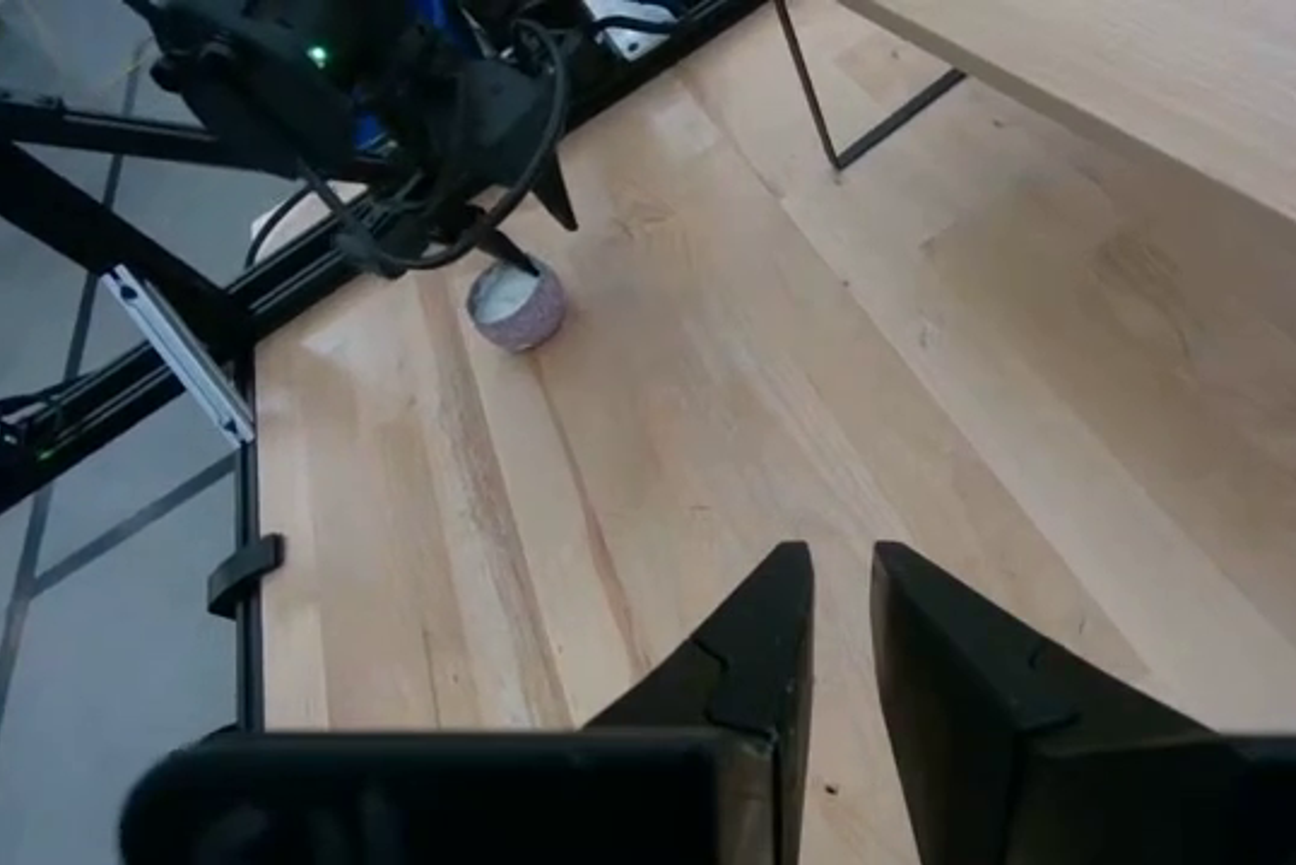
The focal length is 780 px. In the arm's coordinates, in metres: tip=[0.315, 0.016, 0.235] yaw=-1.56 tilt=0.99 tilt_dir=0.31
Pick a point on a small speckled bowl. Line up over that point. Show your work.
Small speckled bowl: at (519, 304)
Where the gripper would land: (1042, 796)
Gap right in the image ≈ -0.260 m
Gap up in the image ≈ 0.293 m
Image right, in the arm's axes = (cos(yaw), sin(yaw)) = (cos(-1.56), sin(-1.56)) = (0.011, -1.000)
Image up, in the arm's axes = (-sin(yaw), cos(yaw)) = (1.000, 0.011)
Move = gap right × image right + gap up × image up = -0.260 × (0.011, -1.000) + 0.293 × (1.000, 0.011) = (0.290, 0.263) m
New position = tip + move = (0.315, 0.016) + (0.290, 0.263) = (0.605, 0.279) m
Length of the move = √(0.290² + 0.263²) = 0.391 m
Lined up already (within 0.02 m)? 0.391 ≥ 0.02, so no
